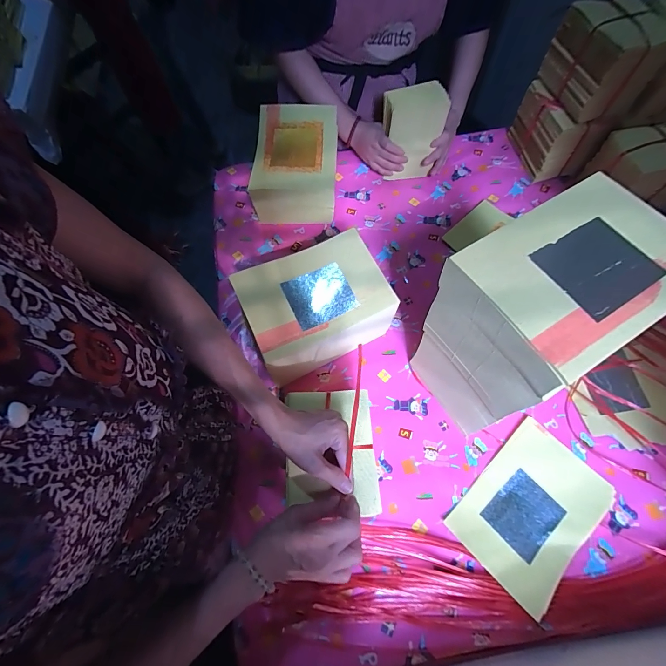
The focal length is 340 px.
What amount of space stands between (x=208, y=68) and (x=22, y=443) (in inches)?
78.20

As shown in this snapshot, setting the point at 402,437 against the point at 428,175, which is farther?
the point at 428,175

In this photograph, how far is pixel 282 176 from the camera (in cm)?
64.8

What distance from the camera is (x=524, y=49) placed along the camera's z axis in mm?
968

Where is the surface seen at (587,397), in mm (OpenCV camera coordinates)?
(445, 112, 596)

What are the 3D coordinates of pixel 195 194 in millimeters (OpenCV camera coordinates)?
(-744, -746, 1844)

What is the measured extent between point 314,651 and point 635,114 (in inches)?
42.27

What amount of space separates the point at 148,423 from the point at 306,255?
377 millimetres

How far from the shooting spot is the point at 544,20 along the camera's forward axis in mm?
831

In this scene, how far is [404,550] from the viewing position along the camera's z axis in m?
0.517

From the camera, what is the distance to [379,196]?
0.786 metres

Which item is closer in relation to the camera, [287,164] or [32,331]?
[32,331]

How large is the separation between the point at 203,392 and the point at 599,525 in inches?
24.57

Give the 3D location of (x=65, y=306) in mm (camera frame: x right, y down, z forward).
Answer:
(-160, -16, 204)

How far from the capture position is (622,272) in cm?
34.1

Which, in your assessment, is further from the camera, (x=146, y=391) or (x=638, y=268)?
(x=638, y=268)

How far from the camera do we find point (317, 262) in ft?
1.864

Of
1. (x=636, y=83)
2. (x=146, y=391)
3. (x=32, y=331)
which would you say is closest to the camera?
(x=32, y=331)

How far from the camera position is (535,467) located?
1.828ft

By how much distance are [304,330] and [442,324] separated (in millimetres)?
202

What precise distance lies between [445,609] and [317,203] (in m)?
0.703

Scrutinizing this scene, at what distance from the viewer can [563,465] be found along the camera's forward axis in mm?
555

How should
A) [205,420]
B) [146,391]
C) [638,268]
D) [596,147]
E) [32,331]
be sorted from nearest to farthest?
[32,331]
[146,391]
[638,268]
[205,420]
[596,147]
